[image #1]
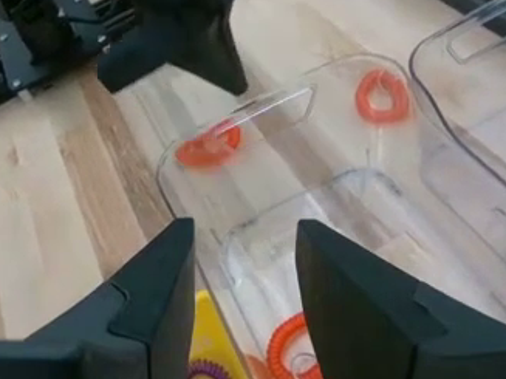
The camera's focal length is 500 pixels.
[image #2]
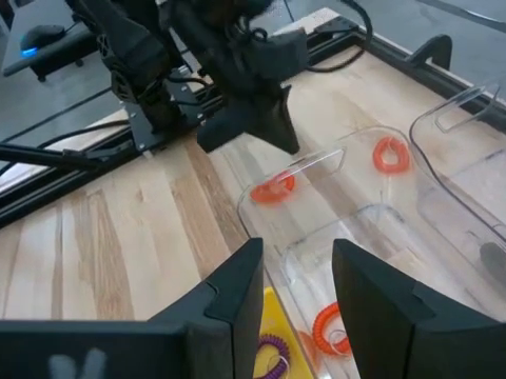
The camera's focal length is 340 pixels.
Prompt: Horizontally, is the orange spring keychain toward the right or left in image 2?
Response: Right.

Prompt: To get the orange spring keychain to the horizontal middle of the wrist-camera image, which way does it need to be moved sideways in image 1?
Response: Left.

